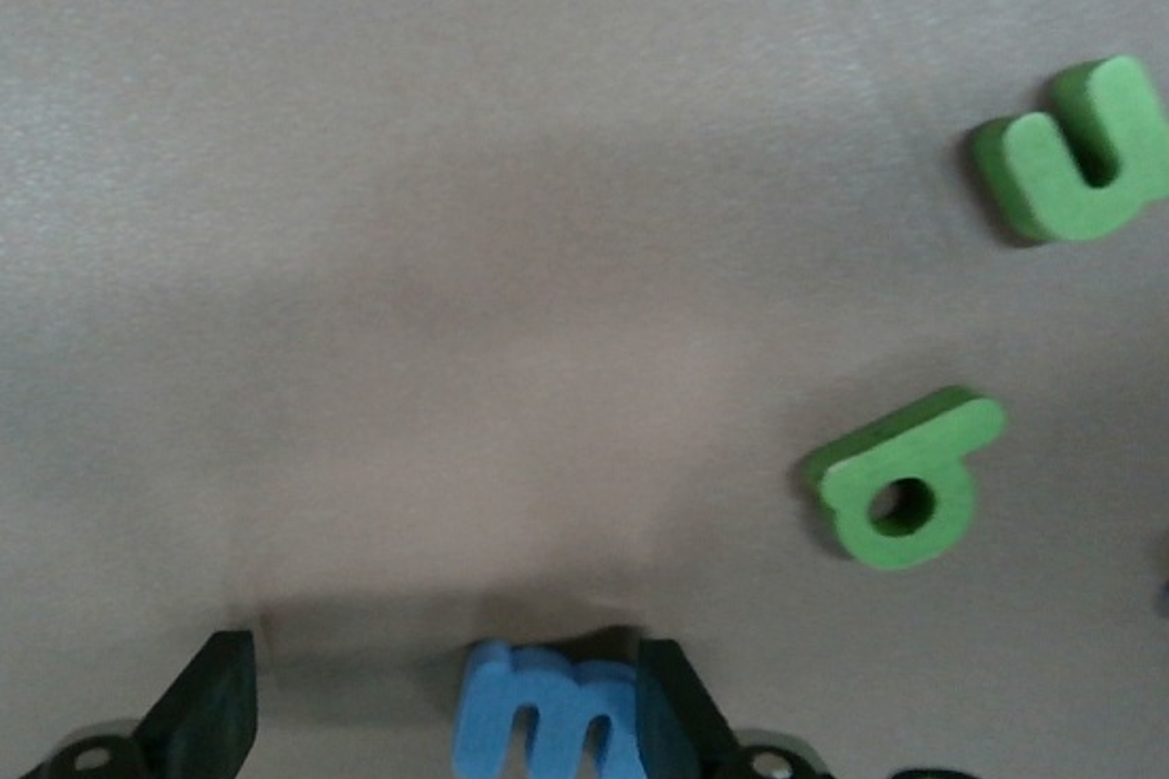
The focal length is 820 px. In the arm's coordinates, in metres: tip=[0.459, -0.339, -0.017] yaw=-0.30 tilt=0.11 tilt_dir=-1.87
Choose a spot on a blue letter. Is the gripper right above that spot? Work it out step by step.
Blue letter: pixel (547, 718)
Going straight down, the gripper lands at: (446, 694)
Gap right in the image ≈ 0.020 m
Gap up in the image ≈ 0.006 m, after correcting for the viewing angle (in raw pixels, the point is below the landing spot)
Image right, in the arm's axes = (cos(yaw), sin(yaw)) = (cos(-0.30), sin(-0.30)) = (0.955, -0.296)
Image up, in the arm's axes = (-sin(yaw), cos(yaw)) = (0.296, 0.955)
Move = gap right · image right + gap up · image up = 0.020 · (0.955, -0.296) + 0.006 · (0.296, 0.955) = (0.021, 0.000) m
Goal = tip + move = (0.459, -0.339) + (0.021, 0.000) = (0.480, -0.339) m
Distance to move = √(0.021² + 0.000²) = 0.021 m
Lined up (within 0.02 m)? 0.021 ≥ 0.02, so no
